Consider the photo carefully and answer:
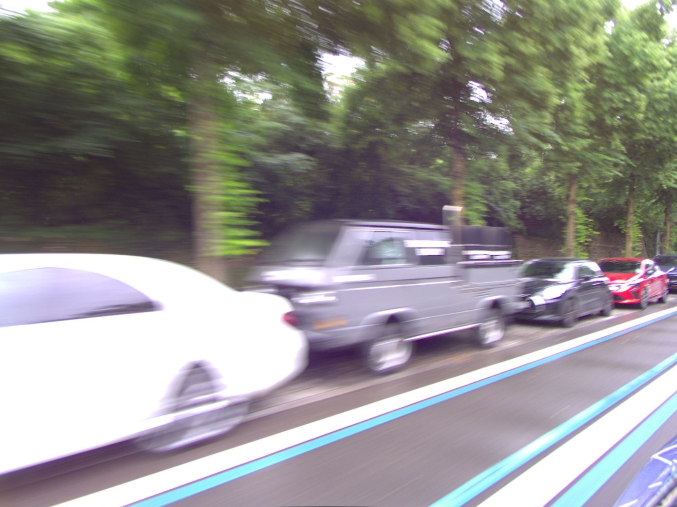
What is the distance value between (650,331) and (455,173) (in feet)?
20.1

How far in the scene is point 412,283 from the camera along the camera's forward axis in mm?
5499

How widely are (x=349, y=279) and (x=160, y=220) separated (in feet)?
34.0

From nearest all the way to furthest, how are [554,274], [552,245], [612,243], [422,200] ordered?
[554,274], [422,200], [552,245], [612,243]

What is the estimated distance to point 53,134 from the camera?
425 inches

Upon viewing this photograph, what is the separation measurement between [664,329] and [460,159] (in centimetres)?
633

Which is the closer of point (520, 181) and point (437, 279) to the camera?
point (437, 279)

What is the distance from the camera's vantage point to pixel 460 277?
6.40 m

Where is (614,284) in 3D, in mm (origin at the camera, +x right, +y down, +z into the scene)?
(7775, 854, 12034)

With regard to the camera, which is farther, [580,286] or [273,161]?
[273,161]

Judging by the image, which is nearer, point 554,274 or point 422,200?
point 554,274

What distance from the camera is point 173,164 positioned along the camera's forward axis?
11.4 m

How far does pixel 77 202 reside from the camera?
11223 millimetres

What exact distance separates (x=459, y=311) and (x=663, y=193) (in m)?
29.3

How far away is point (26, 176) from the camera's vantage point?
10.6 m

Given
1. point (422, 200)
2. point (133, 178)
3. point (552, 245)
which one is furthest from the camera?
point (552, 245)

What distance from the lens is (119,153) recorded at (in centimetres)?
1225

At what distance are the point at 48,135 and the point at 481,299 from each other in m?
10.2

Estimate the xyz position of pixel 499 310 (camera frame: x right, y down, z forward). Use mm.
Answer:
(2764, 949, 7288)

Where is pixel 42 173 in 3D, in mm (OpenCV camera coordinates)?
(-8786, -2291, 12258)

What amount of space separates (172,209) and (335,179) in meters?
6.16

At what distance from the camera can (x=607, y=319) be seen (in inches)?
392

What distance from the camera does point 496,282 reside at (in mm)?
6881
